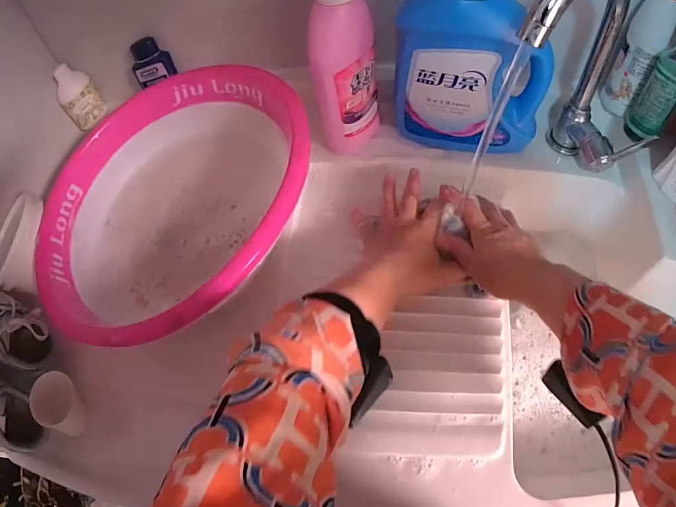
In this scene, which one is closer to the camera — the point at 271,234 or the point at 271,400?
the point at 271,400

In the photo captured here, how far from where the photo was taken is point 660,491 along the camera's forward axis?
157 mm

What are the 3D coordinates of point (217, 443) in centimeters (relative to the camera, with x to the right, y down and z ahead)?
(-6.4, 9.3, 18.6)

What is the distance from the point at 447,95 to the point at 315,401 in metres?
0.356

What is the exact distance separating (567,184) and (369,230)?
0.305 m

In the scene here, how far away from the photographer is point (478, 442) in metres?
0.344

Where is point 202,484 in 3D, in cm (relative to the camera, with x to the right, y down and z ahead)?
(-6.8, 10.3, 16.1)

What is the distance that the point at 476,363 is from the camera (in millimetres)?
385

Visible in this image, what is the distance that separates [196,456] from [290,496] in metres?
0.053

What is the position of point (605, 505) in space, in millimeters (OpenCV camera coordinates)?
(259, 245, 281)

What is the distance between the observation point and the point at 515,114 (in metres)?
0.438

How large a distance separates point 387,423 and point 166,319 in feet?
0.746

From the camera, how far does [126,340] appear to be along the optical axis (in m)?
0.324

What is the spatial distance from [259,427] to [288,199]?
0.216 meters

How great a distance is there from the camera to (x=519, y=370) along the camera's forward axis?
47.8 centimetres

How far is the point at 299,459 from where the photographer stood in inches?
7.92

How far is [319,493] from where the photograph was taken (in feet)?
0.648

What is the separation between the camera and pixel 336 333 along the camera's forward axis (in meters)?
0.267

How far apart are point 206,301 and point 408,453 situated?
231mm
